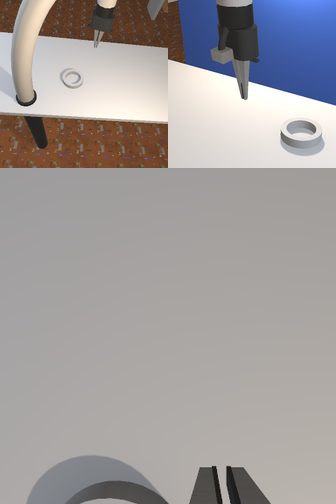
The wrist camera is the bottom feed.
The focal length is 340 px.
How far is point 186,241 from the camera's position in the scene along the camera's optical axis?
9.59 inches

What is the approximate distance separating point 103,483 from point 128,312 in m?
0.130

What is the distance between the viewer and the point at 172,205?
9.53 inches

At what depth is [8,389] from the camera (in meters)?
0.266

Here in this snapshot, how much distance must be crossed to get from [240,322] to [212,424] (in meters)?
0.078

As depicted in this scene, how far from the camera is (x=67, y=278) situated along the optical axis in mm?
254

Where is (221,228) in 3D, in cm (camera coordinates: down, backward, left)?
(-7.6, -24.1, -3.8)

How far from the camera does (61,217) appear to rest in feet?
0.819

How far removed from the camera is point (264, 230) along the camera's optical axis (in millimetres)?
238

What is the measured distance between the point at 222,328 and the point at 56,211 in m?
0.145

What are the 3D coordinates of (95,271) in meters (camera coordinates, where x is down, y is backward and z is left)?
(-0.046, -0.251, 0.052)

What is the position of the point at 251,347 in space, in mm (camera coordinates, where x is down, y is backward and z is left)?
(9, -247, -61)

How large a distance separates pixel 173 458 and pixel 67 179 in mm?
217

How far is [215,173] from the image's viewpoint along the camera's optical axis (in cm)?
23.8

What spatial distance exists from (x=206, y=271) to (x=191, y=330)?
0.043m

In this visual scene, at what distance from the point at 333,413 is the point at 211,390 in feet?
0.301

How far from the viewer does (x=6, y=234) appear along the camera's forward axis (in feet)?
0.834

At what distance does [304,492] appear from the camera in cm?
25.4
